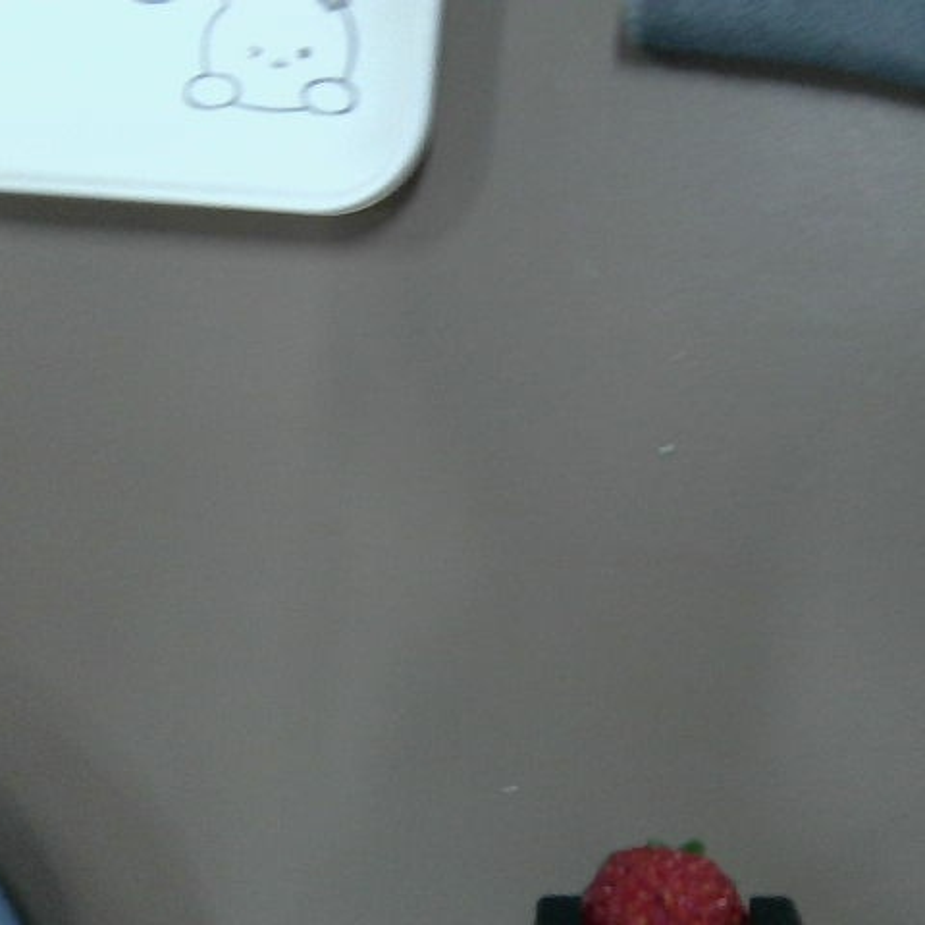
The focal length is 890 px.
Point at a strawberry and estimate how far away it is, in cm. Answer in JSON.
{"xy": [656, 885], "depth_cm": 14.5}
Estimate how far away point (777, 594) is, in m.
0.27
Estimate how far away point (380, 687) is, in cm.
28.0
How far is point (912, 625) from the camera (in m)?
0.26
